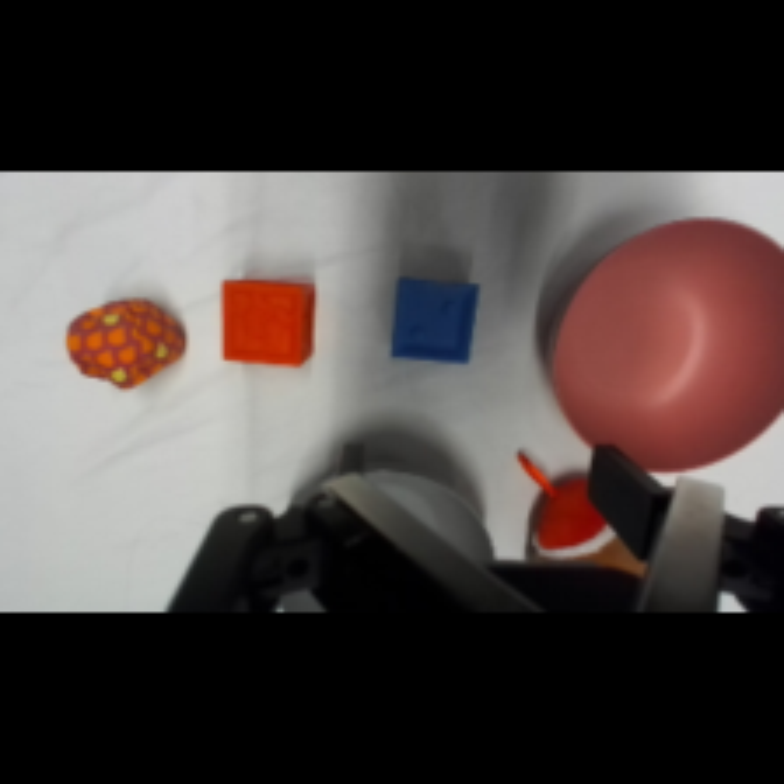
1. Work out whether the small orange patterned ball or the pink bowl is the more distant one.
the pink bowl
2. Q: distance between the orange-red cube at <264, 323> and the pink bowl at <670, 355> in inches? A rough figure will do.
~13 inches
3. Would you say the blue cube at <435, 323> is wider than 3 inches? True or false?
false
